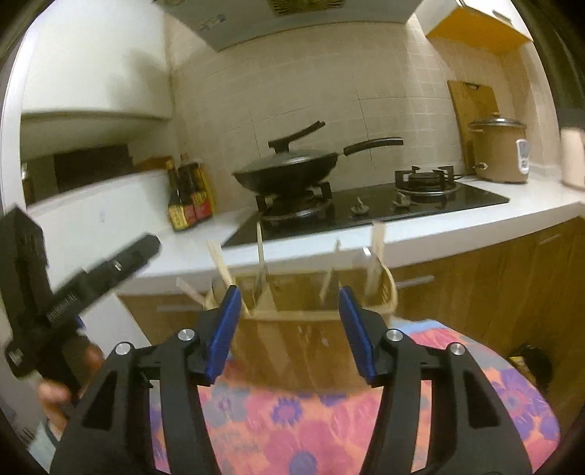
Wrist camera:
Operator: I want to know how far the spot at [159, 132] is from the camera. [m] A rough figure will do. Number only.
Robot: 0.85
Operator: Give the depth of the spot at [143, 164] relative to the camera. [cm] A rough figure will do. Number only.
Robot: 73
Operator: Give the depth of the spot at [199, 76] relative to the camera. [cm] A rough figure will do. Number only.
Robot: 76
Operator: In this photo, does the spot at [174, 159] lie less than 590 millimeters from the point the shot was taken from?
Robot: No.
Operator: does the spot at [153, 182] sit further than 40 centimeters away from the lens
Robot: Yes.
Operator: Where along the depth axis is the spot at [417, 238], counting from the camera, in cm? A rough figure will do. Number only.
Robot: 33
